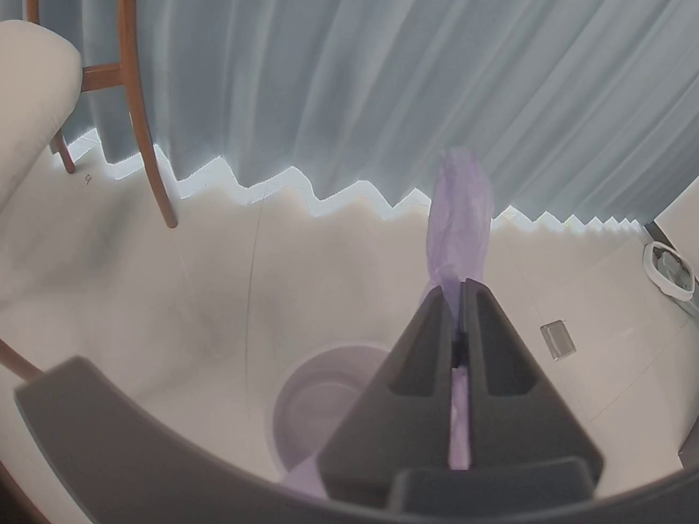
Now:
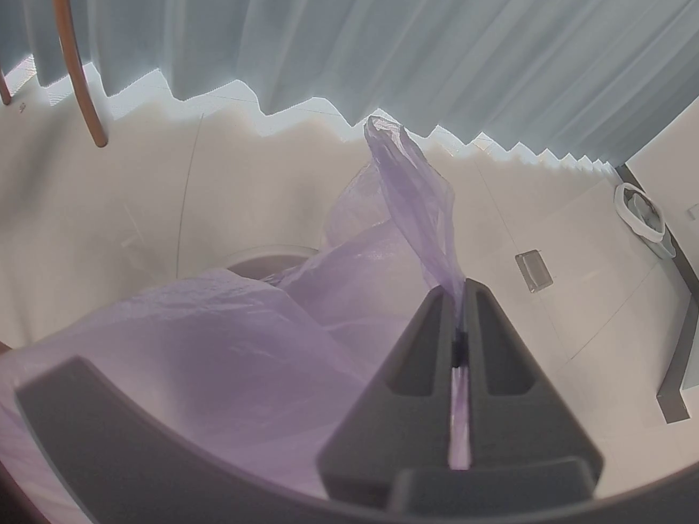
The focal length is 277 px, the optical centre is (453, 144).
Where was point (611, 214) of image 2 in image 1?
[640, 275]
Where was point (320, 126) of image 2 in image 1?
[365, 207]
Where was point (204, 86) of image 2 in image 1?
[266, 174]
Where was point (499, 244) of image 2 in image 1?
[525, 316]
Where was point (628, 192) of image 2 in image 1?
[658, 250]
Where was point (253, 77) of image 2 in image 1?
[307, 167]
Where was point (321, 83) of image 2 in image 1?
[366, 170]
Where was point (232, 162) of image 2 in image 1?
[290, 242]
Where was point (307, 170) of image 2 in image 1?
[354, 249]
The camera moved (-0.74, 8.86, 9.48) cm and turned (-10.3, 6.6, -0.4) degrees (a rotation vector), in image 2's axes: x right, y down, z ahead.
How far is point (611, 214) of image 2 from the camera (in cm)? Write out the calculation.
Match in image 1: (640, 275)
Lens distortion: too large to triangulate
Depth ≈ 132.2 cm
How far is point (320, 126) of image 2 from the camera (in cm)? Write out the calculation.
Match in image 1: (365, 207)
Lens distortion: too large to triangulate
Depth ≈ 66.5 cm
